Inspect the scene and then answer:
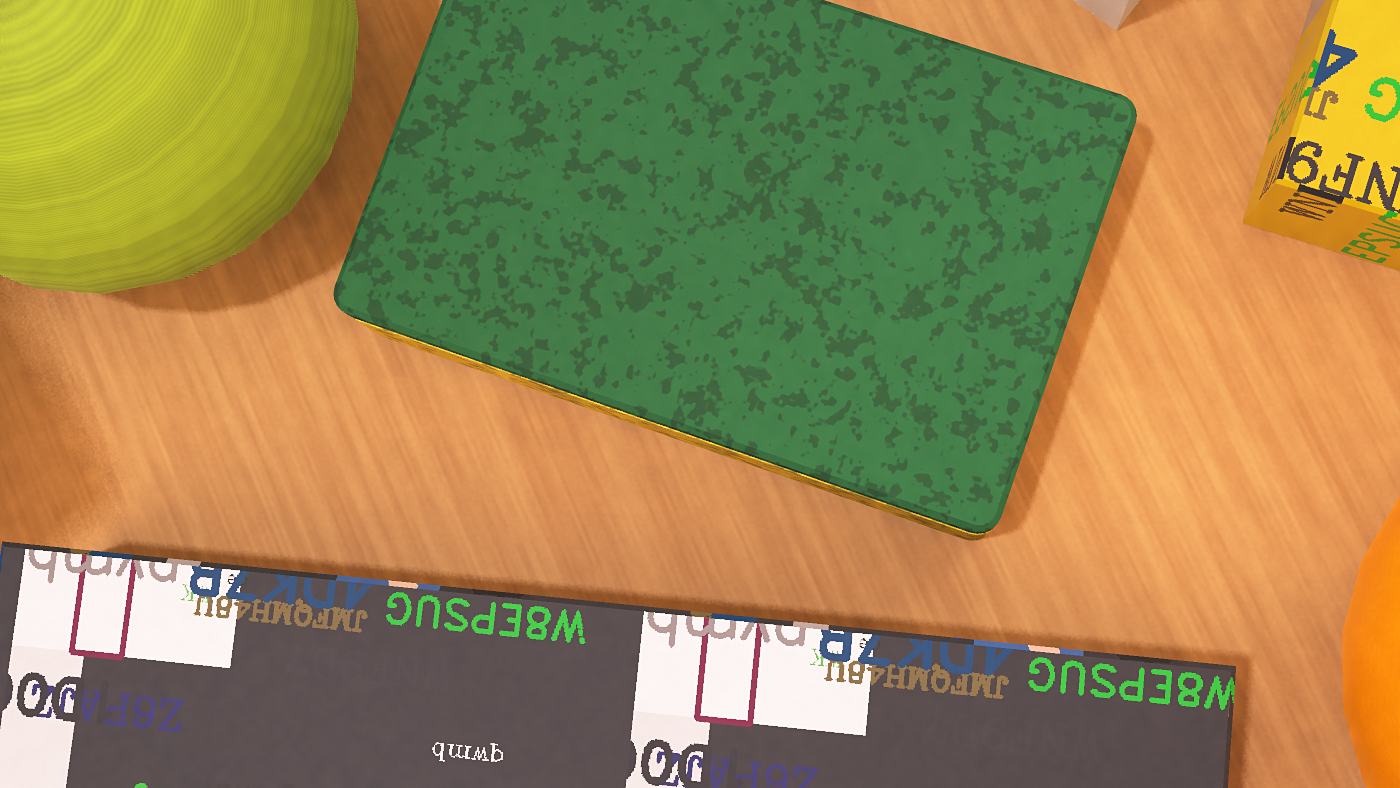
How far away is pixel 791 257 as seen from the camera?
1.044 feet

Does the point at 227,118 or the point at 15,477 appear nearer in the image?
the point at 227,118

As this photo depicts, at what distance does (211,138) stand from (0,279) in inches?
3.26

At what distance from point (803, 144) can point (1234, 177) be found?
7.6 centimetres

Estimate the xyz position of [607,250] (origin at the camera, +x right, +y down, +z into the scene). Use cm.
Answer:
(-1.5, -2.3, 32.1)

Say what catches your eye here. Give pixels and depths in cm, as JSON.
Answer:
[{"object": "sponge", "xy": [747, 232], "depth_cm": 31.9}]

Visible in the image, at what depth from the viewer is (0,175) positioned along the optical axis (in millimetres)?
289

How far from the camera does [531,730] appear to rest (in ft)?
0.985

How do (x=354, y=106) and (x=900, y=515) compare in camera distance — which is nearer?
(x=900, y=515)

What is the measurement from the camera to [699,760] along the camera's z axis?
0.976 ft

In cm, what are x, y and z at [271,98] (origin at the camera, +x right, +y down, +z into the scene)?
(-6.3, -4.4, 29.9)

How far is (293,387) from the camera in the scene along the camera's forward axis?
35.0 centimetres

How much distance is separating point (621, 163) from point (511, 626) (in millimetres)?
76

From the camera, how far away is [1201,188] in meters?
0.341

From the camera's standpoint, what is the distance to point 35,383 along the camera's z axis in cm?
35.4

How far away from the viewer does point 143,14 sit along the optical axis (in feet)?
0.932

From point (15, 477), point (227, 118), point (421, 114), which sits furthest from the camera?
point (15, 477)

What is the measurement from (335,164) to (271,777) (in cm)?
11.0
